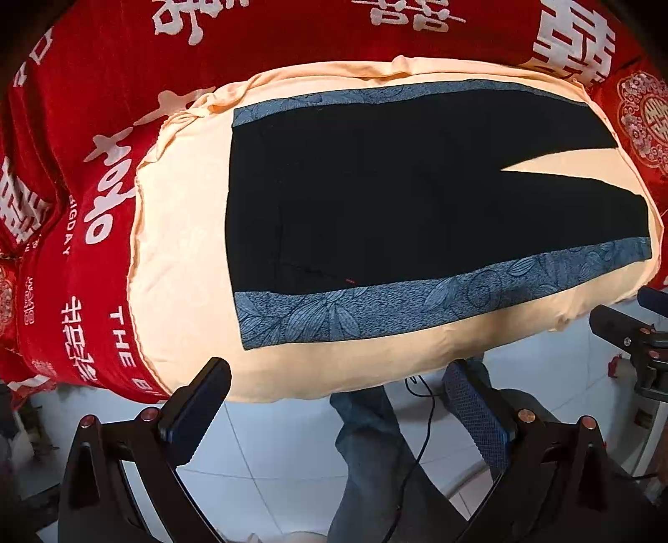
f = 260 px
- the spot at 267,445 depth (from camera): 761 millimeters
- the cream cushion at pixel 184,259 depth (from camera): 296 millimeters
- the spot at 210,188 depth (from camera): 303 millimeters
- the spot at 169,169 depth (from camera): 322 millimeters
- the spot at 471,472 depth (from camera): 696 millimeters
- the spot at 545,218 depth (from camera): 243 millimeters
